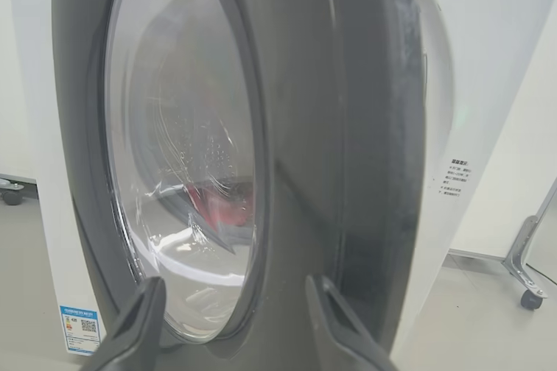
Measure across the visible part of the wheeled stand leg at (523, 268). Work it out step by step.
True span ≈ 22.5 cm
Endpoints: (520, 230), (527, 309)
Span in pixels = √((527 − 520)² + (309 − 230)²) = 79 px
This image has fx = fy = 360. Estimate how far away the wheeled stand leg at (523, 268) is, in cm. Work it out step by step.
Depth = focal length × true span ÷ span in pixels = 360 × 22.5 ÷ 79 = 102.5 cm
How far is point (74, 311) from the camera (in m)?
0.571
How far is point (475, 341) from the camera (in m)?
0.811
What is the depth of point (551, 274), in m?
1.126
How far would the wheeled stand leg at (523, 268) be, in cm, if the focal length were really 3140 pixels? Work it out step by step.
Depth = focal length × true span ÷ span in pixels = 3140 × 22.5 ÷ 79 = 894.3 cm
